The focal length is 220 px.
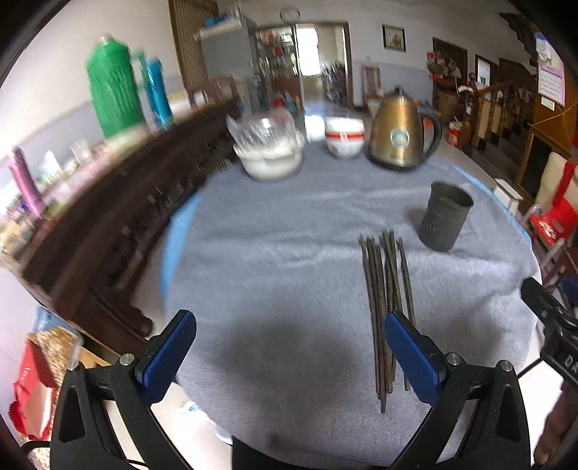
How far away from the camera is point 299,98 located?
11.984 feet

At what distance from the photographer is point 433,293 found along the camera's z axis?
0.29 m

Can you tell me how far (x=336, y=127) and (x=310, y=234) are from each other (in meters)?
0.37

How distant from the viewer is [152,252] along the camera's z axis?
38.6 centimetres

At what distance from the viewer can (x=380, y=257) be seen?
341 millimetres

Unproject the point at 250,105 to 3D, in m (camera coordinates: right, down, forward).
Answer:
(-0.464, -1.768, 2.305)

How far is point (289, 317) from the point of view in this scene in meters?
0.28

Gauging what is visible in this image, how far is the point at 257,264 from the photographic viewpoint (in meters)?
0.35

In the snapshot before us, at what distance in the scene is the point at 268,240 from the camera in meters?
0.38

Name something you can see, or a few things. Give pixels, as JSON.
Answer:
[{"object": "chopsticks", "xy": [388, 307]}]

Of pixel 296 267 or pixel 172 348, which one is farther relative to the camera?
pixel 296 267

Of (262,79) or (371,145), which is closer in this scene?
(371,145)

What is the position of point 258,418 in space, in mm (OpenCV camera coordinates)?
(-32, 185, 189)

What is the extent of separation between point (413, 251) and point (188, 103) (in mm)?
1778

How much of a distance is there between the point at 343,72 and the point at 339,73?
0.09 m

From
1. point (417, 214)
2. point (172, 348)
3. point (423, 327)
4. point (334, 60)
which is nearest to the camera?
point (172, 348)

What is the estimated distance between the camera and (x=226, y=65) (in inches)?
80.37

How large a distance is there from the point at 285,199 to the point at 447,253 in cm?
35.2
